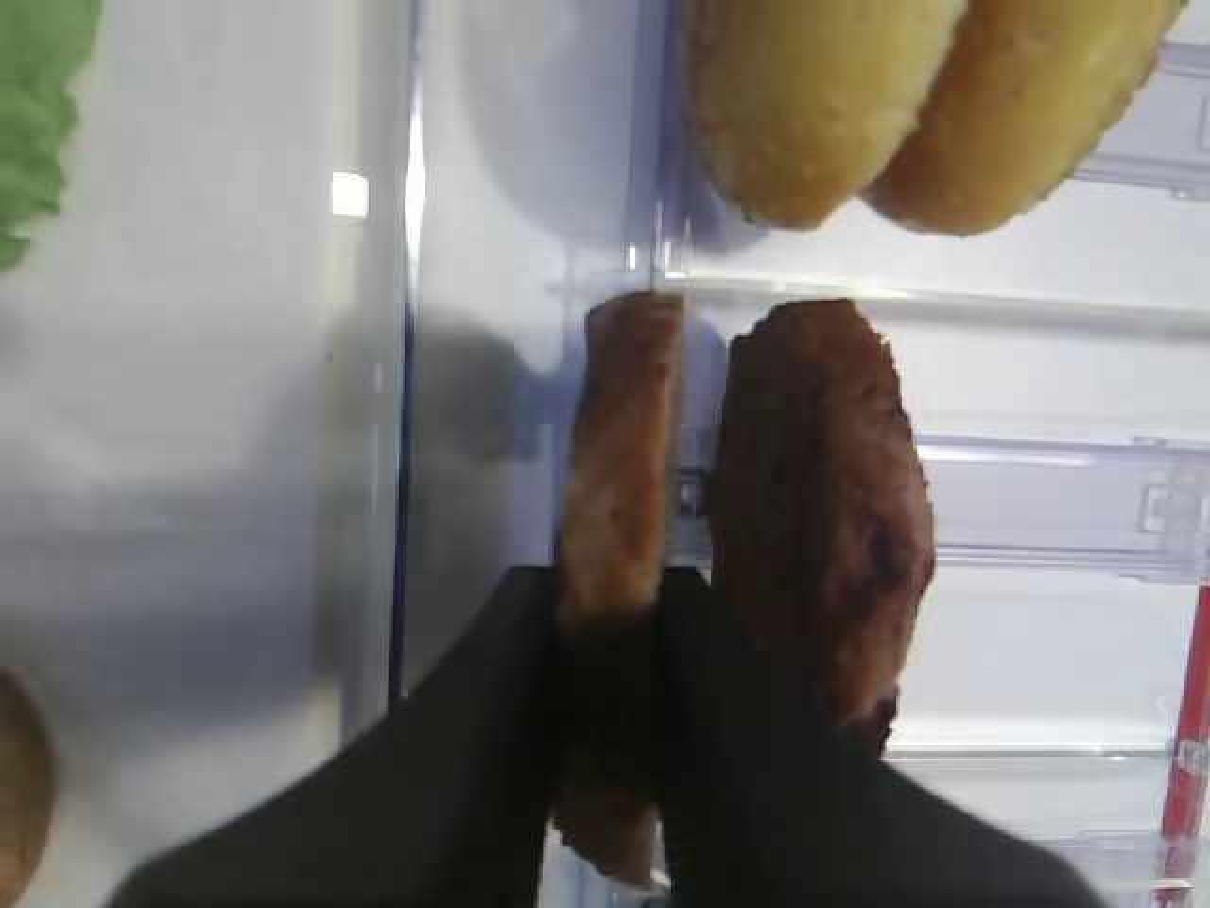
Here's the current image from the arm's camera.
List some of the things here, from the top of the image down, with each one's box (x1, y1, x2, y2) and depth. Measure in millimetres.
1. brown round food: [864, 0, 1182, 235], 141 mm
2. brown round food: [684, 0, 966, 229], 140 mm
3. clear plastic container: [624, 0, 1210, 906], 244 mm
4. green lettuce leaf: [0, 0, 102, 272], 195 mm
5. brown round food: [707, 301, 934, 753], 151 mm
6. brown round food: [0, 672, 55, 908], 208 mm
7. clear plastic container: [539, 834, 1210, 908], 270 mm

